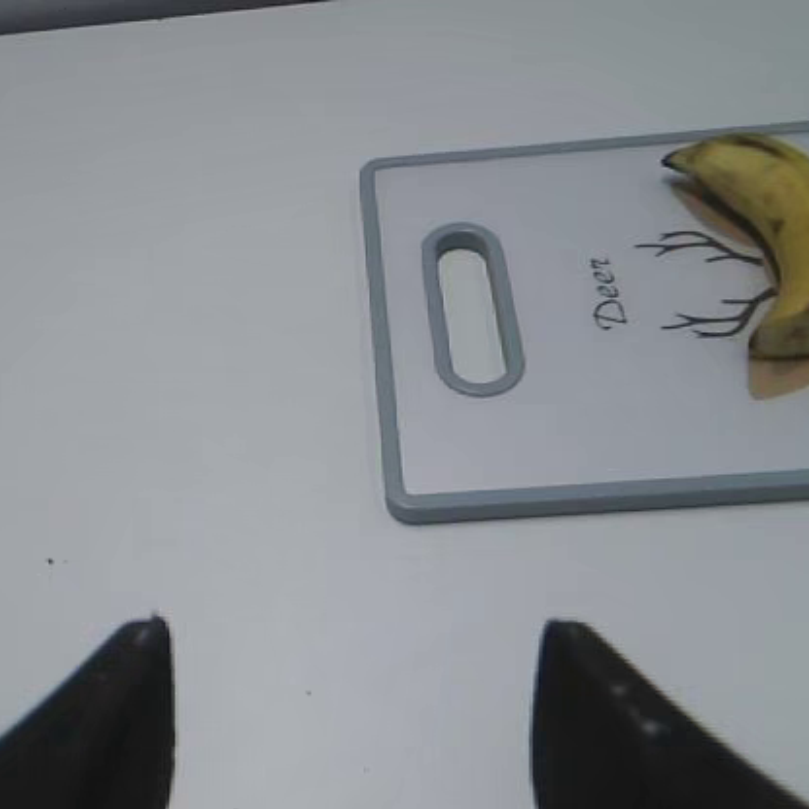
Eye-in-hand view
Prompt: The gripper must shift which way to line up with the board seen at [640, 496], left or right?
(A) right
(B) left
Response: (A)

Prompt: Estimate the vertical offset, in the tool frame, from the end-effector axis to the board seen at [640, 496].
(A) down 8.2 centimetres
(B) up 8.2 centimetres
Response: (A)

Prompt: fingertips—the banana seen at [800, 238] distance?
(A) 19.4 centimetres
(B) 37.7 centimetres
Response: (B)

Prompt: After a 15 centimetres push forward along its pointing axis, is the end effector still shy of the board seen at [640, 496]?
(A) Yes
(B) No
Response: (A)

